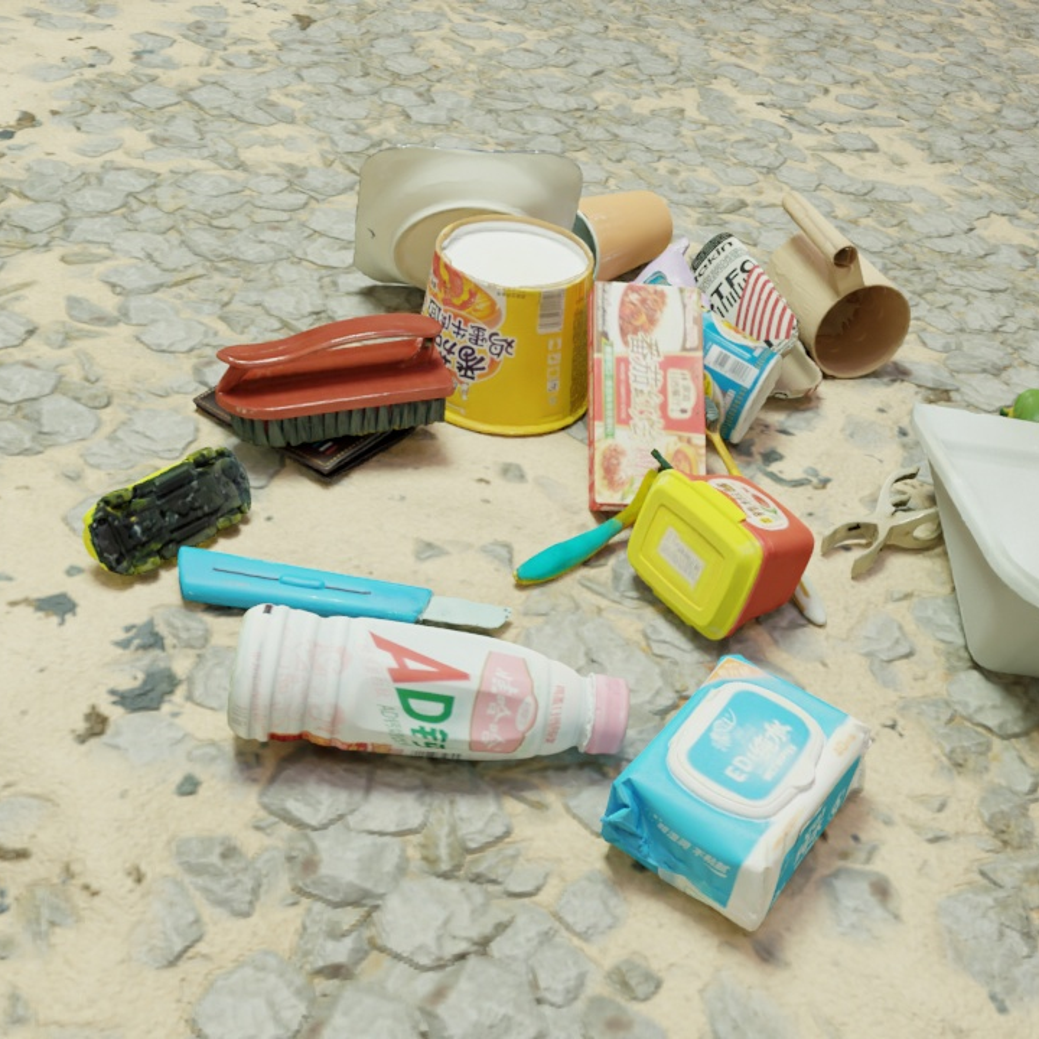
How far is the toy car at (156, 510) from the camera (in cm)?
76.6
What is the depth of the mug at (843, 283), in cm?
104.6
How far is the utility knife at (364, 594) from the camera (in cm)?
75.1
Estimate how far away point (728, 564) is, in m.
0.755
